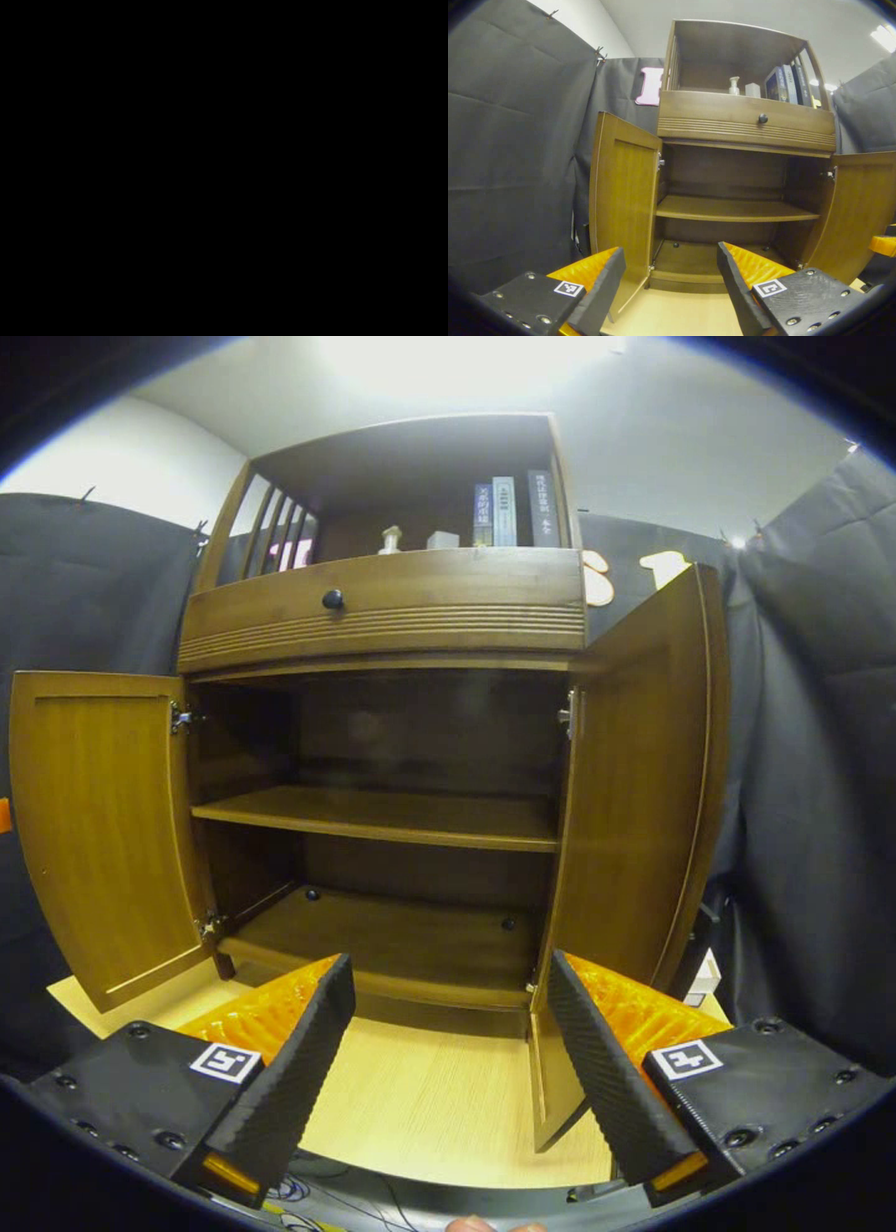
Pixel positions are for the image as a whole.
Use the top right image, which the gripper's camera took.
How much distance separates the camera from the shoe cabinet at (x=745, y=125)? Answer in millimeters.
332 mm.
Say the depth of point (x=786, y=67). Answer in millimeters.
427 mm.
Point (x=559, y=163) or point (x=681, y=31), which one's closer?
Point (x=681, y=31).
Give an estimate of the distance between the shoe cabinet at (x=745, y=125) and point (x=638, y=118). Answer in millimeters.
734 mm.
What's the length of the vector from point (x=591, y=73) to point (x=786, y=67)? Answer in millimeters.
1122 mm.
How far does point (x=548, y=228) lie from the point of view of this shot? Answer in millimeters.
869 mm.
